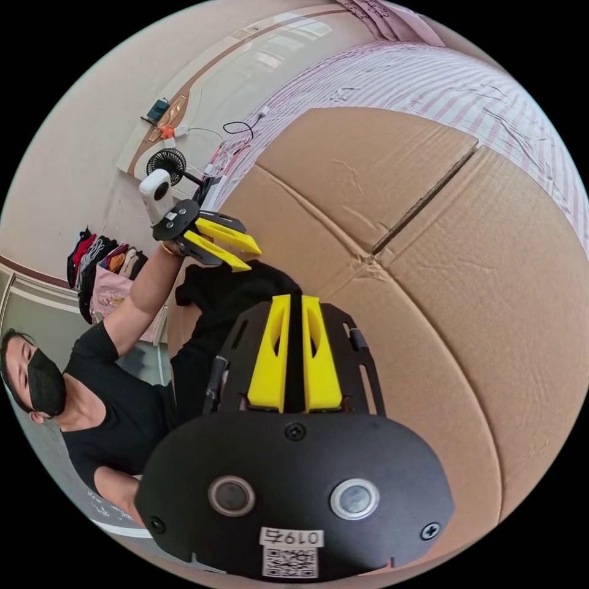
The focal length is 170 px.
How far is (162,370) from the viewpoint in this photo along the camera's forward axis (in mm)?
1228

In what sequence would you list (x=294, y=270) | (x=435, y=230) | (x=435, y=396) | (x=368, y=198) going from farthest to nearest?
(x=294, y=270)
(x=368, y=198)
(x=435, y=230)
(x=435, y=396)

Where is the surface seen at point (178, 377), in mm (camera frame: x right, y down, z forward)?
(-375, 245, 436)

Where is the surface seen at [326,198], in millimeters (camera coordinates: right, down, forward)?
(47, -156, 240)

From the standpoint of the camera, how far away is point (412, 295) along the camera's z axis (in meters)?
0.15

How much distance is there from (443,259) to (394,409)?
16.0 centimetres

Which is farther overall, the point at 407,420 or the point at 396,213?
the point at 396,213

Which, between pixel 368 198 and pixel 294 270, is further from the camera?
pixel 294 270

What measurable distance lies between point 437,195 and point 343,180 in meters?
0.14

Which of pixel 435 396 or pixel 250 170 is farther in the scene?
pixel 250 170

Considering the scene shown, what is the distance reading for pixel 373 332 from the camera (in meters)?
0.17

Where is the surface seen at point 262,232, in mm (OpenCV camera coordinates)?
(-69, -134, 326)

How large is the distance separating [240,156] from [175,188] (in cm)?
60.8

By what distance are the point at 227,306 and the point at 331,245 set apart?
0.22 metres

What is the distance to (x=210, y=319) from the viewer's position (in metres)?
0.34

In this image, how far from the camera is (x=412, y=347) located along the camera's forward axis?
14.3cm

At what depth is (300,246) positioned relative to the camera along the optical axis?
25.5 cm

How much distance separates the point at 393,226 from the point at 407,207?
3.2 centimetres

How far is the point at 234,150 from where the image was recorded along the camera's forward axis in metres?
0.64

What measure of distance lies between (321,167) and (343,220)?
0.14 meters

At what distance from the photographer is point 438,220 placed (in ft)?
0.46

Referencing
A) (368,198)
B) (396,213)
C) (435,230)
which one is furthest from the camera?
(368,198)

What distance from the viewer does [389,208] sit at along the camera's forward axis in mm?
176
